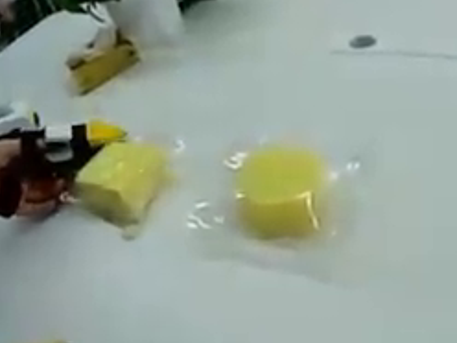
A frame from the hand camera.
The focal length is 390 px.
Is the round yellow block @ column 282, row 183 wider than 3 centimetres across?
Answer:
yes
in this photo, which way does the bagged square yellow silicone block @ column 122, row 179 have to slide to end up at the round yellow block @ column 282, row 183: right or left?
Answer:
right
